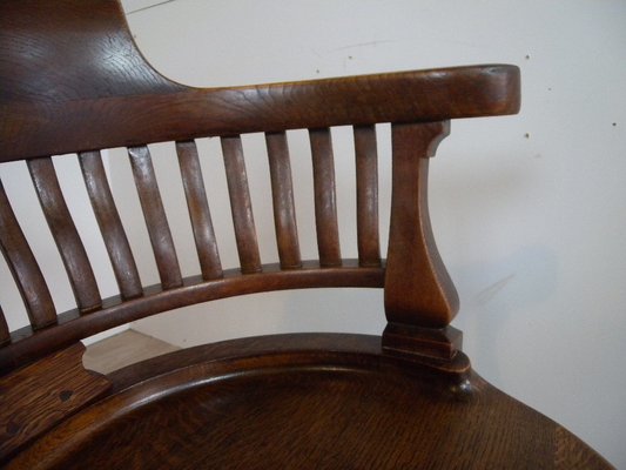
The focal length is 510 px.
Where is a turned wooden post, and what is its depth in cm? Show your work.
Pixel: (416, 253)
Opposite edges: (411, 123), (421, 354)
Apparent span = sqrt((421 - 411)^2 + (354 - 123)^2) = 231 px
True span ≈ 20.0 cm
Depth = focal length * true span / apparent span = 510 * 20.0 / 231 = 44.2 cm
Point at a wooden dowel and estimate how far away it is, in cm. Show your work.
Pixel: (65, 234)
Opposite edges: (36, 159), (93, 309)
Apparent span = sqrt((93 - 36)^2 + (309 - 159)^2) = 160 px
True span ≈ 14.0 cm
Depth = focal length * true span / apparent span = 510 * 14.0 / 160 = 44.6 cm
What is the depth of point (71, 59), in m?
0.418
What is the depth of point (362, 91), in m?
0.416
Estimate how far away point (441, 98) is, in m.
0.395
